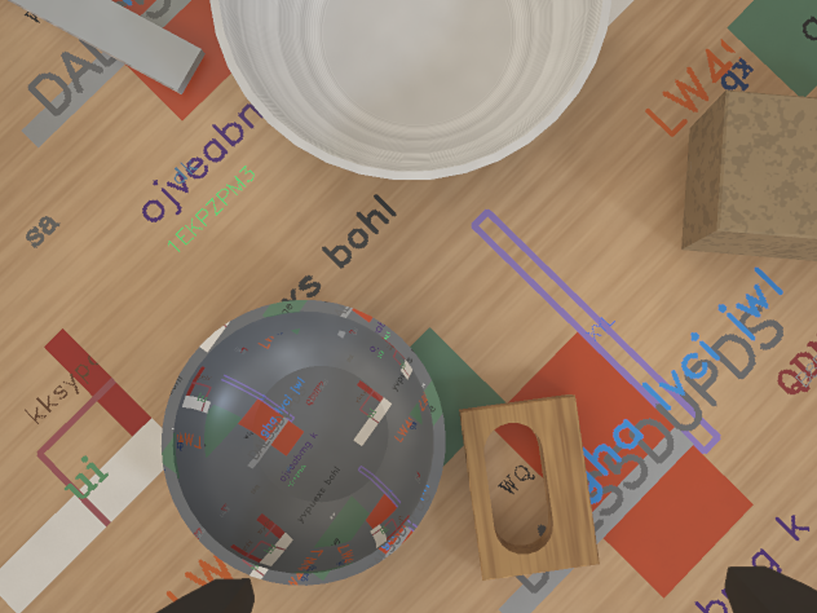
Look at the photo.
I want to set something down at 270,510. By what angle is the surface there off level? 35°.
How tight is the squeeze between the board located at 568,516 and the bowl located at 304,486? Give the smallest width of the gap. 0.4 inches.
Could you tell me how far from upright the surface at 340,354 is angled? 58°.
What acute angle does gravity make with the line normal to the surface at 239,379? 39°.
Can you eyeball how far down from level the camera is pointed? 82°.
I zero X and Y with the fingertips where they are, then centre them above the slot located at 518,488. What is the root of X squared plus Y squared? 0.7 inches.
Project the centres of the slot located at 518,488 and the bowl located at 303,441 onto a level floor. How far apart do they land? 3.1 inches.
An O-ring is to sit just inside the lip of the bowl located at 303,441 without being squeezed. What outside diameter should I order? 3.6 inches.
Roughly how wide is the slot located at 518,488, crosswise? 0.9 inches.
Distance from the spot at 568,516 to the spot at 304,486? 4.0 inches.
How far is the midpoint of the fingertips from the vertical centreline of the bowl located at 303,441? 2.5 inches.
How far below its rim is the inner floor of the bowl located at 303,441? 1.0 inches.
